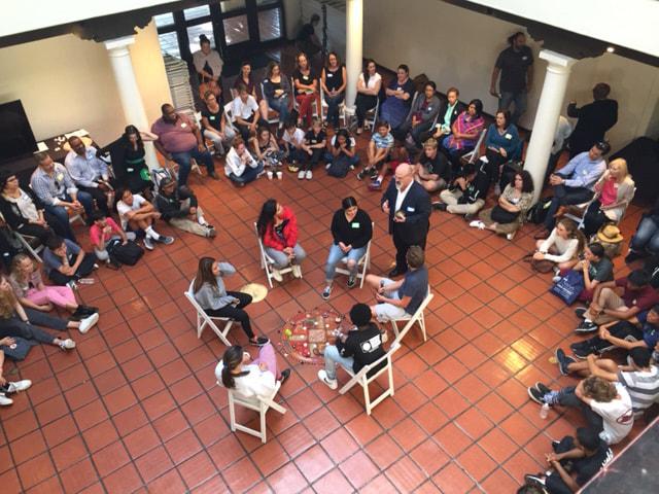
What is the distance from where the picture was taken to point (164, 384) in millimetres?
6285

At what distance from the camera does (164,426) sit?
5867 millimetres

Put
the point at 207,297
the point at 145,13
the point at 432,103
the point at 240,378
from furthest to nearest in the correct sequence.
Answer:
the point at 432,103 > the point at 145,13 > the point at 207,297 > the point at 240,378

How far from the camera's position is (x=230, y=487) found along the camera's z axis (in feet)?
17.5

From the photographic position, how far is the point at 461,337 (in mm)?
6688

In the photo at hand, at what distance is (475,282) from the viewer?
7418mm

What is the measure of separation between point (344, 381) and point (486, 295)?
89.5 inches

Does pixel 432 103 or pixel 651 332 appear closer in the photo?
pixel 651 332

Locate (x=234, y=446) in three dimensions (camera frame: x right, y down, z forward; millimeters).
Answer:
(-956, 2001, 5660)

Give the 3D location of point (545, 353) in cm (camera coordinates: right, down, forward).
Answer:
(248, 122, 647)

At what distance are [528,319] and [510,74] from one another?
4.70 m

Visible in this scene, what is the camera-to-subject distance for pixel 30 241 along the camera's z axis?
7.89 meters

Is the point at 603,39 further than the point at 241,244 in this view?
No

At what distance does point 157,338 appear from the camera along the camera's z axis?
22.4ft

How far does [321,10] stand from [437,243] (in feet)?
24.9

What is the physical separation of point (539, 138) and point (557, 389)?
11.5 ft

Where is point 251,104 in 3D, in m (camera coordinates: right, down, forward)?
(-1.34, -2.46, 9.71)

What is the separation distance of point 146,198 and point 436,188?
4.55 metres

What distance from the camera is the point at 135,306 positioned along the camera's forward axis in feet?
23.9

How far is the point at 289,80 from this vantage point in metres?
12.3

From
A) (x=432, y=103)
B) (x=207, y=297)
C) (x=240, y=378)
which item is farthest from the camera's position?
(x=432, y=103)

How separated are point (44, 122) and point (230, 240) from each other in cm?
384

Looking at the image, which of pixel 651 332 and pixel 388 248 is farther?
pixel 388 248
